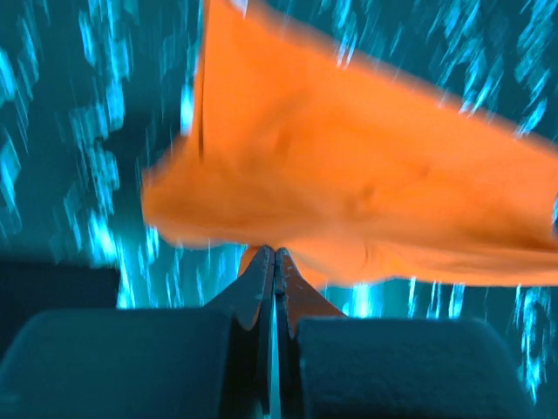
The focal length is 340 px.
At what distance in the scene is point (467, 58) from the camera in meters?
0.49

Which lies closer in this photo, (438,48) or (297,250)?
(297,250)

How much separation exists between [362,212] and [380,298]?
0.12 meters

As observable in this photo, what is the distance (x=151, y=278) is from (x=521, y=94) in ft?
1.93

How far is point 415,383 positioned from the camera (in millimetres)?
31

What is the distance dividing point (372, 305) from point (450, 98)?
12.20 inches

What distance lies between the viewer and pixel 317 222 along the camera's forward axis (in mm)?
393

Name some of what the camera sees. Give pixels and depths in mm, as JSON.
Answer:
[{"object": "cloth", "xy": [349, 184], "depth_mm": 419}]

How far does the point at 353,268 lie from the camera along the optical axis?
41.9cm

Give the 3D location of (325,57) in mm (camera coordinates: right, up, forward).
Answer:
(57, 195, 425)

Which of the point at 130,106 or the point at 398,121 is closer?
the point at 130,106

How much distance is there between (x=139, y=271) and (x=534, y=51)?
646 mm

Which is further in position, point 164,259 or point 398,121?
point 398,121

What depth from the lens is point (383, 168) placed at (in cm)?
43.7

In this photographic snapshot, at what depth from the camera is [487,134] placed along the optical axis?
0.49 metres

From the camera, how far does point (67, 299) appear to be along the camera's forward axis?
34.1 centimetres

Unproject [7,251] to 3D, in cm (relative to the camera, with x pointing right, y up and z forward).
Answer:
(-27.0, -3.9, 33.2)

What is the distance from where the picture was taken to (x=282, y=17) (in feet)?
1.36
